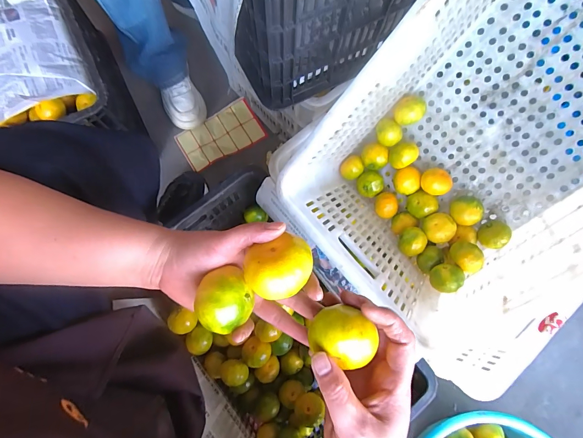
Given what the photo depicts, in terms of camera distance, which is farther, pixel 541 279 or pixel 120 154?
pixel 541 279

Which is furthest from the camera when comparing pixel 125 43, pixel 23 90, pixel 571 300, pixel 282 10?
pixel 125 43

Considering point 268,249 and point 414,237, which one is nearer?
point 268,249

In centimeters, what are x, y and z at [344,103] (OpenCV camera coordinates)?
(7.1, -15.5, 42.8)

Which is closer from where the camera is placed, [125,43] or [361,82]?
[361,82]

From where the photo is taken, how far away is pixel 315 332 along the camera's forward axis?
10.30 inches

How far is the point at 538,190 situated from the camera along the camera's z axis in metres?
0.57

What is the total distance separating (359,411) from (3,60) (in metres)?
0.83

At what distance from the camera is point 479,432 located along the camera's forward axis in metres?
0.65

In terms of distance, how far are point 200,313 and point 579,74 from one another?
0.67 meters

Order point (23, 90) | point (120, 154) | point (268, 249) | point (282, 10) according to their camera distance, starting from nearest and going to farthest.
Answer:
1. point (268, 249)
2. point (282, 10)
3. point (120, 154)
4. point (23, 90)

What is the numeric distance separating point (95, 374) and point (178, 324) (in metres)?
0.27

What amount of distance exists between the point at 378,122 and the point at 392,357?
1.562ft

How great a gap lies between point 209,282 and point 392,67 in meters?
0.36

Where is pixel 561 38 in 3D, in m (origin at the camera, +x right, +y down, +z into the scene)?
(0.431, -0.287, 0.508)

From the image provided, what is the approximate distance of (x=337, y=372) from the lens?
0.24 m

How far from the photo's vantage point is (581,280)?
21.34 inches

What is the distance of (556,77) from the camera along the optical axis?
523mm

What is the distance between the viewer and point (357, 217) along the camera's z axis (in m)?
0.62

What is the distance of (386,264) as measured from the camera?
22.24 inches

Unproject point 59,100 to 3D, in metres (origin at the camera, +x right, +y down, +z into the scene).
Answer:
(-0.455, -0.231, 0.624)

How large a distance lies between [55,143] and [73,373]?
0.25m

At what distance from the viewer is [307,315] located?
30.7 cm
